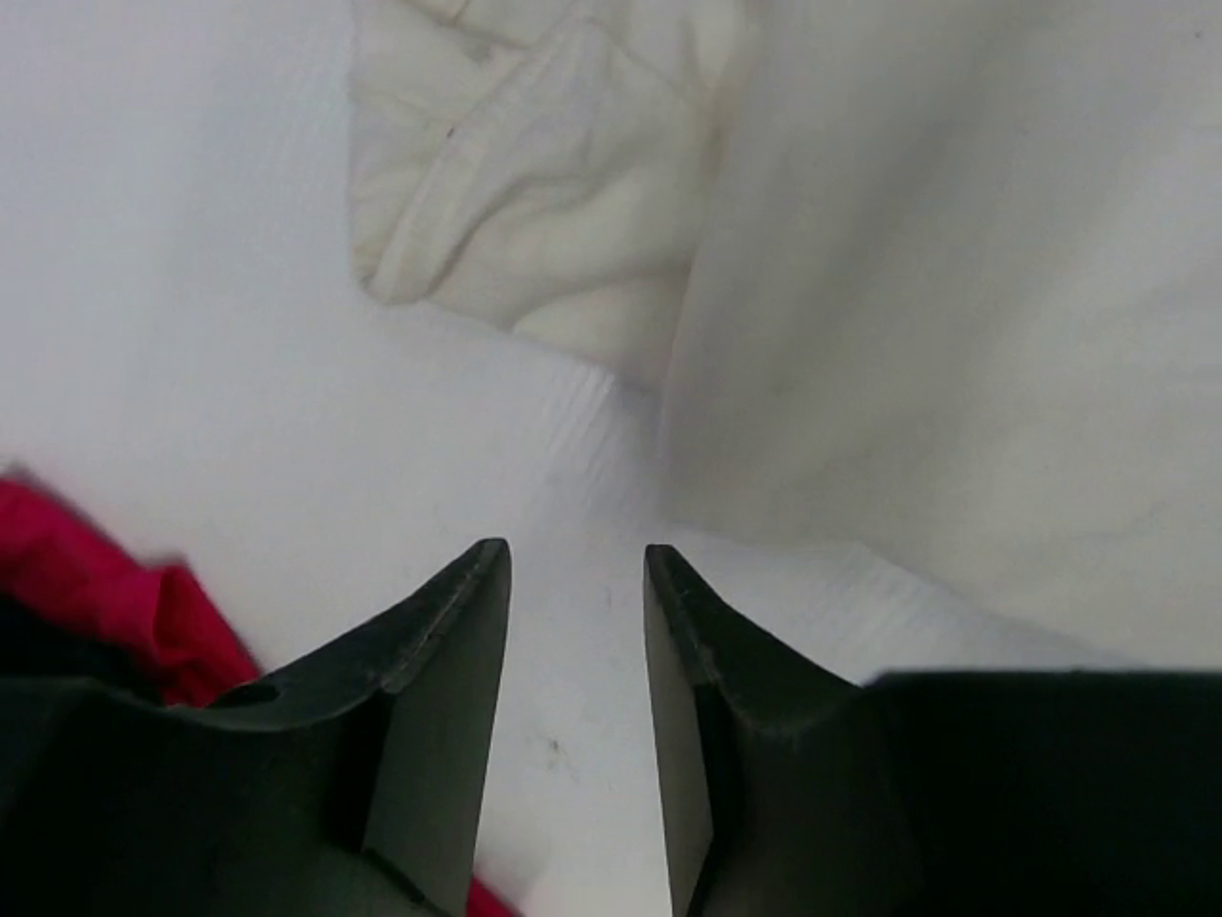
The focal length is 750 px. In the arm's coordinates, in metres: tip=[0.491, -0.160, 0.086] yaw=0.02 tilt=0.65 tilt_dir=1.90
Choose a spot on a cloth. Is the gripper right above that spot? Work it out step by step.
Cloth: pixel (65, 572)
Spot straight below the gripper: (635, 475)
Offset right in the image ≈ -0.194 m
Offset up in the image ≈ -0.043 m
Image right, in the arm's axes = (cos(yaw), sin(yaw)) = (cos(0.02), sin(0.02)) = (1.000, 0.020)
Image up, in the arm's axes = (-sin(yaw), cos(yaw)) = (-0.020, 1.000)
Move = offset right × image right + offset up × image up = -0.194 × (1.000, 0.020) + (-0.043) × (-0.020, 1.000) = (-0.193, -0.047) m
New position = tip + move = (0.491, -0.160) + (-0.193, -0.047) = (0.298, -0.207) m
Length of the move = √((-0.193)² + (-0.047)²) = 0.199 m
Lined up (within 0.02 m)? 0.199 ≥ 0.02, so no
